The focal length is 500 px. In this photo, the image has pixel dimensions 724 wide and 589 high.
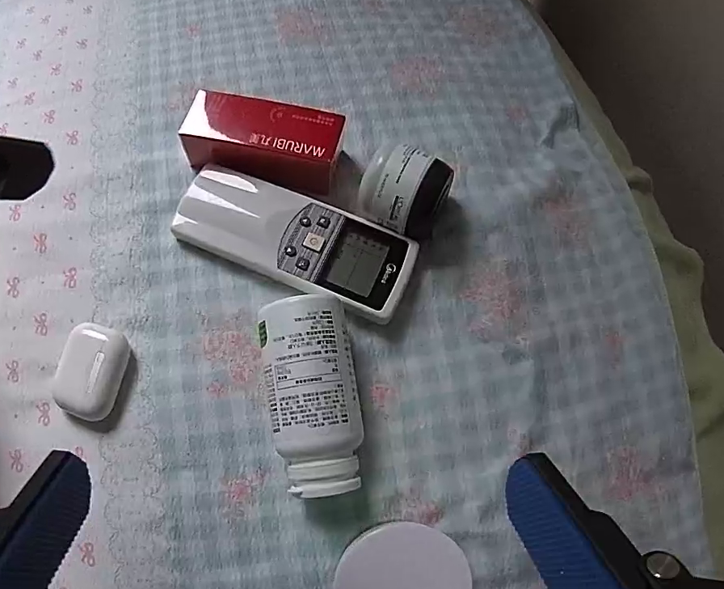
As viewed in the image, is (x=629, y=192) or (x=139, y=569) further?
(x=629, y=192)

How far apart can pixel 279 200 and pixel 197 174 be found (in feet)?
0.22

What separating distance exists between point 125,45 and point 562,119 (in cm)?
36.2

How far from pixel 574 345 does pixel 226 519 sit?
0.24 m

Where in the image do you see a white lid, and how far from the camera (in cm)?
(403, 588), 20.8 cm

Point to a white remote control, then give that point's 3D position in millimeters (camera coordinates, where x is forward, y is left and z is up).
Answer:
(294,243), at (288, 39, 30)

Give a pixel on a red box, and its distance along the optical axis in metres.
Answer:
(263,139), 0.285 metres

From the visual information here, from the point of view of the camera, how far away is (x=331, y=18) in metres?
0.36

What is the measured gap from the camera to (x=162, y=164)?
32.2cm

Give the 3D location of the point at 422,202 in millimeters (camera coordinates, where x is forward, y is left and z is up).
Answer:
(287, -36, 53)

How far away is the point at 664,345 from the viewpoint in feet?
0.97

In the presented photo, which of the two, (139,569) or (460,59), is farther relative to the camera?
(460,59)

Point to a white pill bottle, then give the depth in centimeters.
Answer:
[312, 396], 24.2 centimeters

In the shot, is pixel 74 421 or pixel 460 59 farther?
pixel 460 59

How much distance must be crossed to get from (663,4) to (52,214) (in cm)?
63.2

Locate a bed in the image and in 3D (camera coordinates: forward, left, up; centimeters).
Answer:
(456, 8), at (38.4, -9.0, 25.0)

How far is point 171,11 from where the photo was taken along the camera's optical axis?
36.2 centimetres

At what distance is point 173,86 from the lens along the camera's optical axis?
0.34 meters

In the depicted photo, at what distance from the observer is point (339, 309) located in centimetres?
26.6

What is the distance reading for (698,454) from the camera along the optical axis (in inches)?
10.76

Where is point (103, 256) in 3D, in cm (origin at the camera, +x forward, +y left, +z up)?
(30.1, 17.2, 2.6)

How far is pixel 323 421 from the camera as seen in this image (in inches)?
9.37
